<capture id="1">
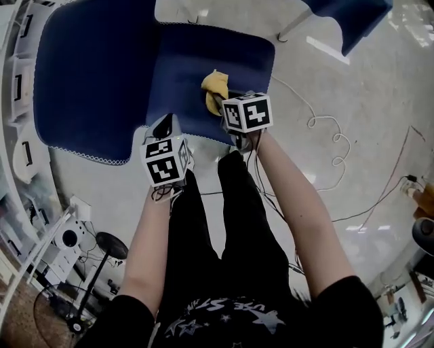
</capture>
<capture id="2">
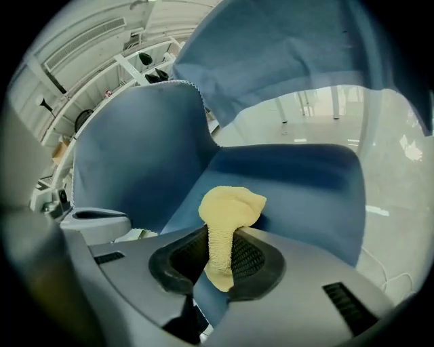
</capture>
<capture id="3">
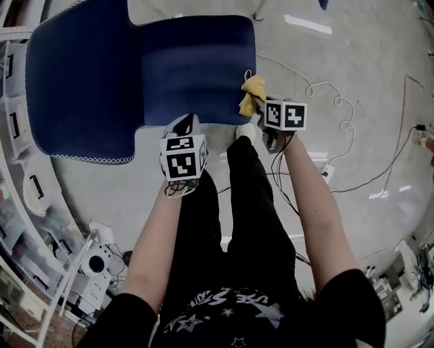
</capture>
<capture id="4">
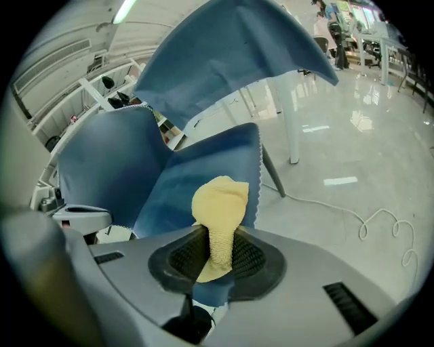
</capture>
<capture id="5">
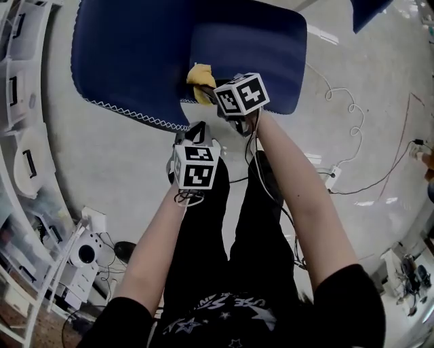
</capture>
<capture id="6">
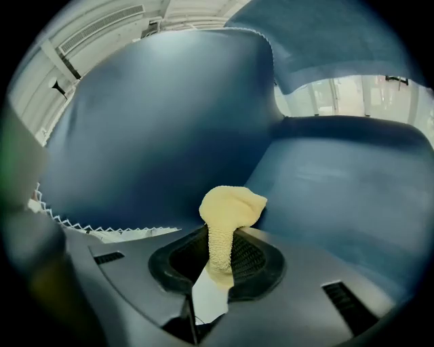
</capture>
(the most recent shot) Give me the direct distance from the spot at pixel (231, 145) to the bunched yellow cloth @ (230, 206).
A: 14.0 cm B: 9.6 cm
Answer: B
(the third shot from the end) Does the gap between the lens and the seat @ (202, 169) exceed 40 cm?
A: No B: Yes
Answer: A
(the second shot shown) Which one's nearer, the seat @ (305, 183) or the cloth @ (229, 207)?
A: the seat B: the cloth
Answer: B
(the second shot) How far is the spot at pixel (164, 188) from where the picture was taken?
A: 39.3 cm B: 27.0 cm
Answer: B
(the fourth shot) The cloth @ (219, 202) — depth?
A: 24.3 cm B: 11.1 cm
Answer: B
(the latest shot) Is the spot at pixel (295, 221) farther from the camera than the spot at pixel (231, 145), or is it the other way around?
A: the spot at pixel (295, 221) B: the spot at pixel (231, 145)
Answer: B
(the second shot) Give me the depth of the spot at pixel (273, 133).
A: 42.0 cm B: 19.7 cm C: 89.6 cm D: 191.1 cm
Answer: C
